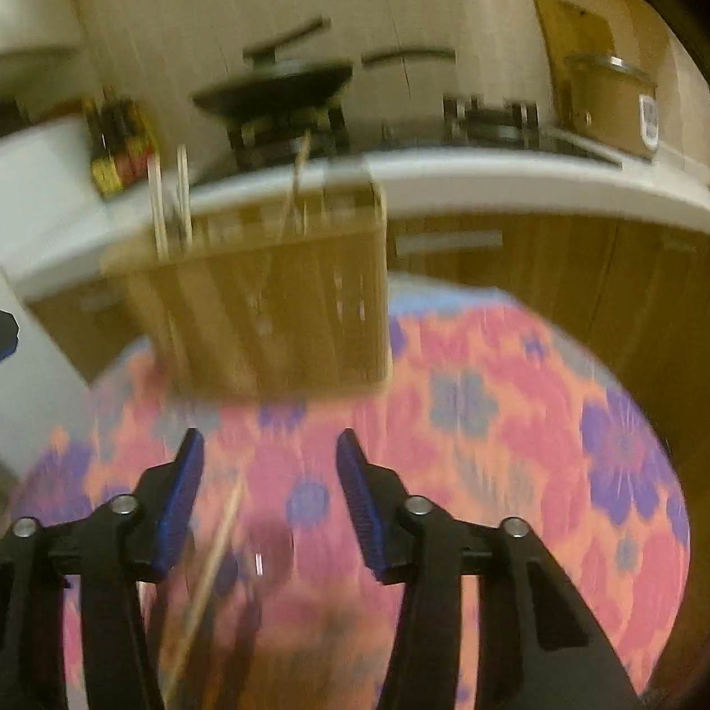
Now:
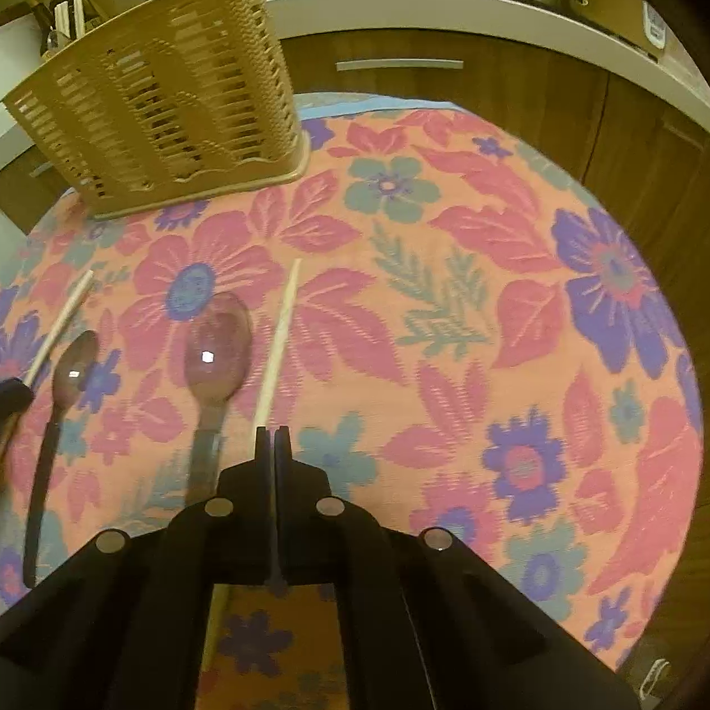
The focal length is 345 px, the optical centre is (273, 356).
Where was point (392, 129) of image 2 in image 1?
[456, 333]
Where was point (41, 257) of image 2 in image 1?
[121, 421]
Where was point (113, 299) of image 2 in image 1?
[225, 502]
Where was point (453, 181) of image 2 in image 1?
[507, 390]
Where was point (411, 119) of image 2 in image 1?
[470, 319]
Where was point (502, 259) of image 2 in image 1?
[544, 461]
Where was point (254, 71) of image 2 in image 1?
[374, 308]
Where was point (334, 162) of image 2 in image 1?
[414, 374]
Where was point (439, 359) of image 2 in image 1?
hidden
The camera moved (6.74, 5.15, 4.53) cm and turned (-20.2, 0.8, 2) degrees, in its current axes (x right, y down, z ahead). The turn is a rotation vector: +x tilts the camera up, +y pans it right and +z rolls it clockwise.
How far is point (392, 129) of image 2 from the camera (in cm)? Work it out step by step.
Match in image 1: (456, 333)
Lens distortion: too large to triangulate
Estimated depth ≈ 21.0 cm
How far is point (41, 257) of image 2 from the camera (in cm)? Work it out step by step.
Match in image 1: (121, 421)
Lens distortion: too large to triangulate
Estimated depth ≈ 26.2 cm
